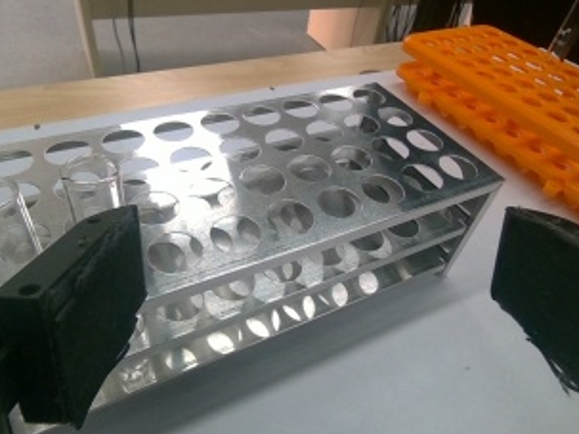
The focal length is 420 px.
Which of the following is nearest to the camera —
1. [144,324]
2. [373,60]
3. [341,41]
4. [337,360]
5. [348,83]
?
[144,324]

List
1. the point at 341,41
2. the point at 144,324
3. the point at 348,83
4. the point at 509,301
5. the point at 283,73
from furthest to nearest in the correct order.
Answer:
the point at 341,41
the point at 283,73
the point at 348,83
the point at 144,324
the point at 509,301

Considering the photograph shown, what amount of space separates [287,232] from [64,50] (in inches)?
84.21

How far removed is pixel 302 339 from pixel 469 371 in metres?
0.084

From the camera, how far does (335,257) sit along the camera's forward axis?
0.189 m

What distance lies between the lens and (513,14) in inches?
48.53

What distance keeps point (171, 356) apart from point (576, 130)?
31.2 centimetres

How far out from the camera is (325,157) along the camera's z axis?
0.194 metres

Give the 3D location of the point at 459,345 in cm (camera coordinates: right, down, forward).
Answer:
(8.9, 6.7, 21.8)

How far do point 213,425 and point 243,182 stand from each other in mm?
104

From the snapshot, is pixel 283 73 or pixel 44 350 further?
pixel 283 73

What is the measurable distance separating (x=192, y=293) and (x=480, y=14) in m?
1.530

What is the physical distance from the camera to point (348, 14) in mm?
1783

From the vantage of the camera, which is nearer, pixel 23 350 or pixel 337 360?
pixel 23 350

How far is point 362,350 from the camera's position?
8.23 inches

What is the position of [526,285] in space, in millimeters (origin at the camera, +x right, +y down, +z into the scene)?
(51, 15, 91)

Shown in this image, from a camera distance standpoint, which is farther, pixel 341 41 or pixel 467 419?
pixel 341 41

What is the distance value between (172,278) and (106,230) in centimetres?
6.0

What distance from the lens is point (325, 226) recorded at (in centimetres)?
16.4

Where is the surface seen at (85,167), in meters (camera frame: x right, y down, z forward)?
(-0.083, -0.020, 0.166)

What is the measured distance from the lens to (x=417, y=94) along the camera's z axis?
0.403m

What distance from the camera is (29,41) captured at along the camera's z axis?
6.245 ft

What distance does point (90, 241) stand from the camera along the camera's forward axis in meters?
0.076
